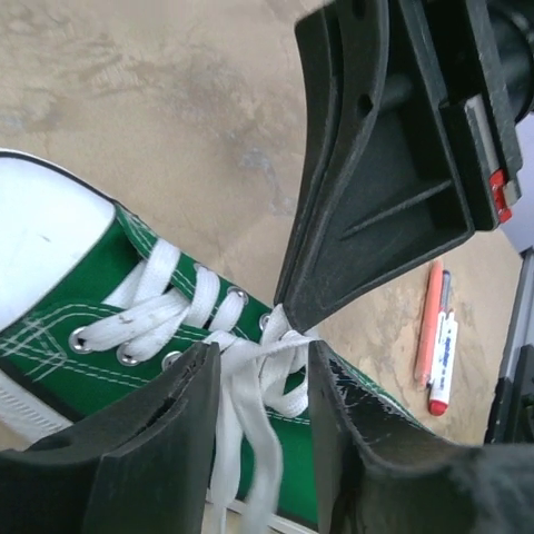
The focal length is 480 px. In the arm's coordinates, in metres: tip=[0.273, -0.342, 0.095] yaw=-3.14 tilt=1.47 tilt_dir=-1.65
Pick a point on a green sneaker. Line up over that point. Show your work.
Green sneaker: pixel (62, 303)
Where the gripper would land: (142, 420)
Offset right in the picture ≈ -0.051 m
Offset up in the picture ≈ 0.020 m
Picture right, in the arm's axes = (cos(yaw), sin(yaw)) = (cos(-3.14), sin(-3.14)) = (-1.000, -0.002)
Picture up, in the arm's axes = (-sin(yaw), cos(yaw)) = (0.002, -1.000)
Move = offset right × picture right + offset up × picture up = -0.051 × (-1.000, -0.002) + 0.020 × (0.002, -1.000) = (0.051, -0.020) m
New position = tip + move = (0.273, -0.342) + (0.051, -0.020) = (0.324, -0.362) m
Length of the move = √(0.051² + (-0.020)²) = 0.055 m
Already lined up (within 0.02 m)? 0.055 ≥ 0.02, so no
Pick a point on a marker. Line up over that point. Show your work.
Marker: pixel (442, 369)
Where the gripper would land: (142, 420)
Offset right in the picture ≈ 0.226 m
Offset up in the picture ≈ 0.082 m
Picture right, in the arm's axes = (cos(yaw), sin(yaw)) = (cos(-3.14), sin(-3.14)) = (-1.000, -0.002)
Picture up, in the arm's axes = (-sin(yaw), cos(yaw)) = (0.002, -1.000)
Move = offset right × picture right + offset up × picture up = 0.226 × (-1.000, -0.002) + 0.082 × (0.002, -1.000) = (-0.226, -0.082) m
New position = tip + move = (0.273, -0.342) + (-0.226, -0.082) = (0.047, -0.424) m
Length of the move = √((-0.226)² + (-0.082)²) = 0.240 m
Already lined up (within 0.02 m)? 0.240 ≥ 0.02, so no
